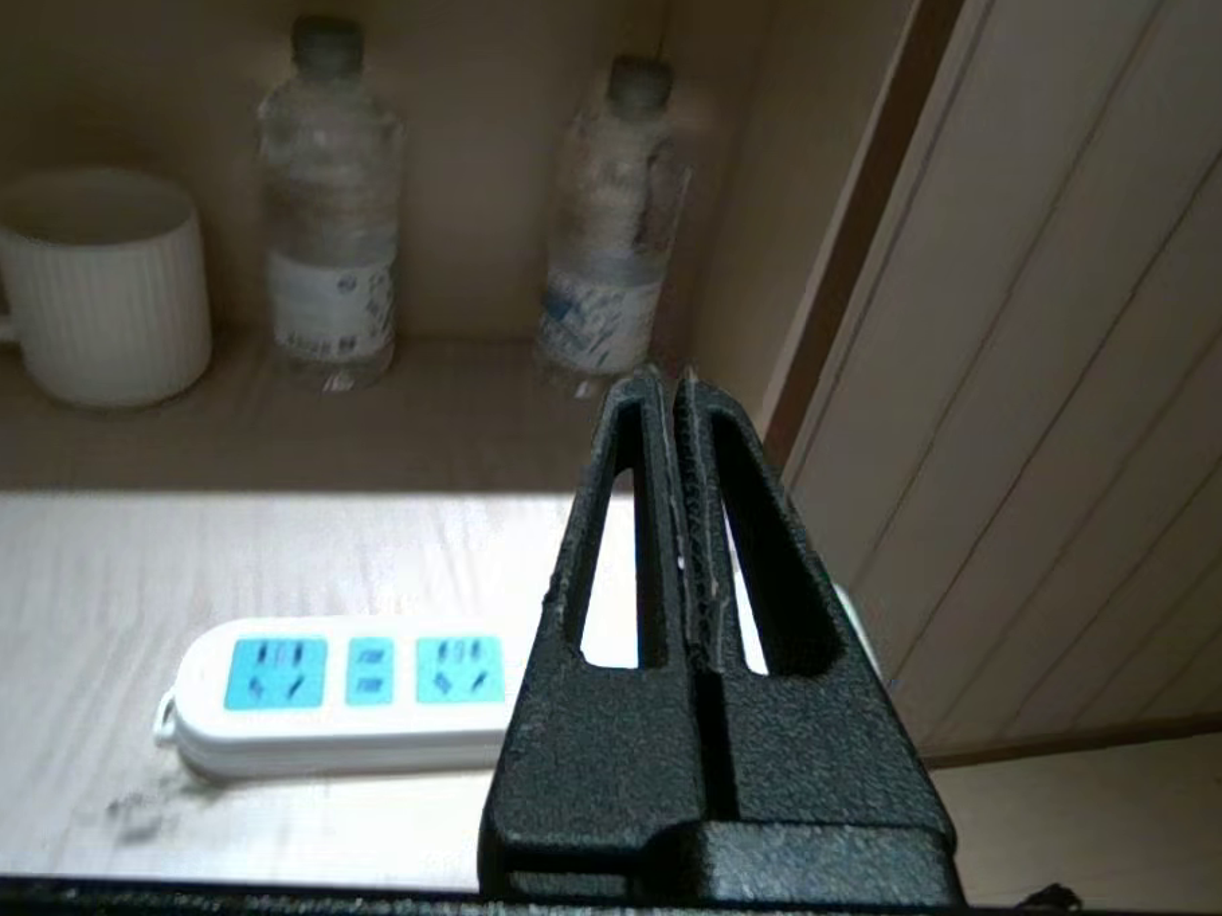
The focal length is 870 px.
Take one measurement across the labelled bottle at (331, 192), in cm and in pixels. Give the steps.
Physical size ≈ 20.5 cm
Endpoints: (331, 18), (331, 391)
Size in the image = 391 - 18 = 373 px
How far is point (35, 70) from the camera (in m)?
0.431
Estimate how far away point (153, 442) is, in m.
0.467
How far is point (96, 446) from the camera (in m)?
0.456
